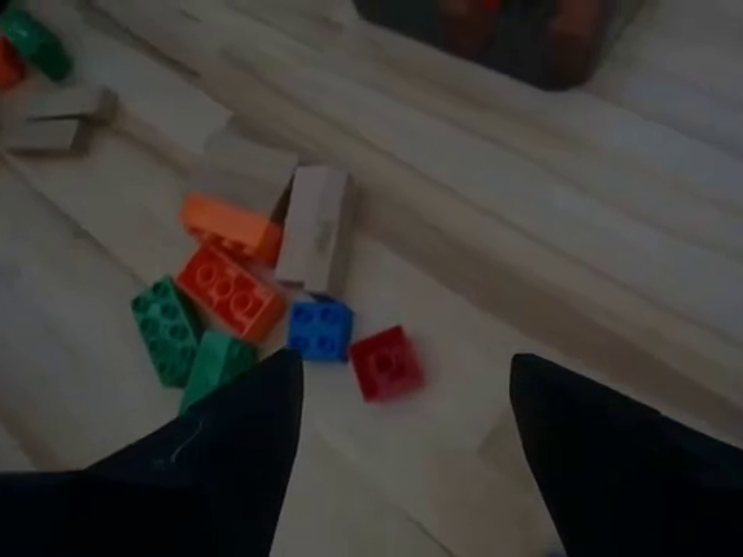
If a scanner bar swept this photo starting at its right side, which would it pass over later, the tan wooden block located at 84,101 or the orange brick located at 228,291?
the tan wooden block

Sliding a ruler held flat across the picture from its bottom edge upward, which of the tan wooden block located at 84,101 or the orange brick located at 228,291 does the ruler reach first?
the orange brick

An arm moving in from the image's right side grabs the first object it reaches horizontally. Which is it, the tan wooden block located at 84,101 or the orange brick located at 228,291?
the orange brick

